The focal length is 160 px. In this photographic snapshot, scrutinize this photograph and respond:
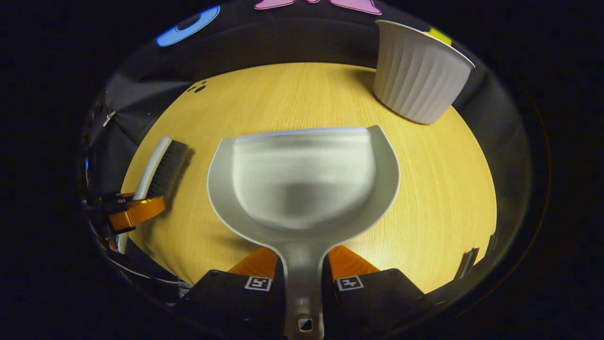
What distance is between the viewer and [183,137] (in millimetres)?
266

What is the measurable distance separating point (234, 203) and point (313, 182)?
0.312 feet

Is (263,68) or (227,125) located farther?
(263,68)

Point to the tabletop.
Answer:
(439, 189)

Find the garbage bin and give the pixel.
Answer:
(417,80)

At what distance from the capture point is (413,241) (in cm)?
14.3

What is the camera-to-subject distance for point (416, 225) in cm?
15.2

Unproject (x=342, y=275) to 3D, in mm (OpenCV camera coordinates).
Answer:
(25, 73, 73)

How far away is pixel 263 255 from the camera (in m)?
0.103

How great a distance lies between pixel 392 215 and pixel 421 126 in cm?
23.3

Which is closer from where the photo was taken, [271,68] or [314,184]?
[314,184]

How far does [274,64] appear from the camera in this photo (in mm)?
405

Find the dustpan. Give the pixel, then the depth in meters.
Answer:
[302,184], 0.173 meters

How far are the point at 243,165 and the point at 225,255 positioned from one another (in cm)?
14.4

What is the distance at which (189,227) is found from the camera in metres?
0.175

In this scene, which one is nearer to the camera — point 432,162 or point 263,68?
point 432,162

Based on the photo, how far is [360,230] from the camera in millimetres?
112

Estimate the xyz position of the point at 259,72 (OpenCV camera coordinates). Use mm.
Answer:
(-144, -377, 378)

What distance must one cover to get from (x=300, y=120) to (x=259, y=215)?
19.0 centimetres

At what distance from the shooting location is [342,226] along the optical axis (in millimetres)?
136
